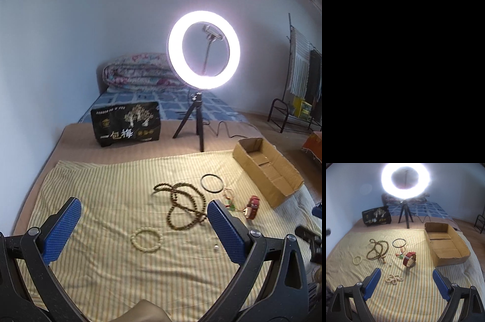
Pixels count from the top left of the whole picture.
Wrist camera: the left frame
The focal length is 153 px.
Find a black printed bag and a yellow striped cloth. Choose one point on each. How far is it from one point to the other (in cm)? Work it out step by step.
Black printed bag: at (125, 126), depth ≈ 50.7 cm
Yellow striped cloth: at (105, 198), depth ≈ 36.1 cm
Gap across the image ≈ 20.8 cm
Depth gap = 50.7 − 36.1 = 14.6 cm
Total distance = √(gap across the image² + depth gap²) = √(20.8² + 14.6²) = 25.4 cm
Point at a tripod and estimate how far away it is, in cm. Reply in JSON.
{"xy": [198, 110], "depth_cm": 47.7}
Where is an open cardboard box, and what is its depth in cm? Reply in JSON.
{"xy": [268, 171], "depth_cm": 40.3}
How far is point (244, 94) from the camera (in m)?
1.612
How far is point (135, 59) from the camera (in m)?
1.023
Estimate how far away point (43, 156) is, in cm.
47.0
